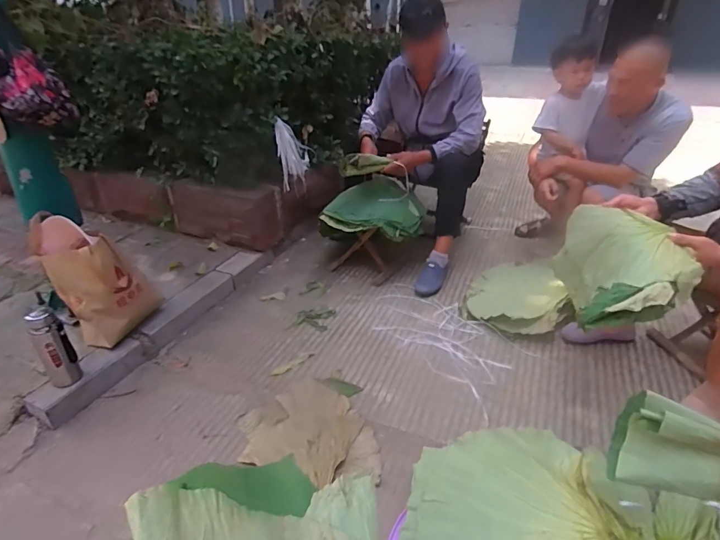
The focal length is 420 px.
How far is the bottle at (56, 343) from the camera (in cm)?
123.4
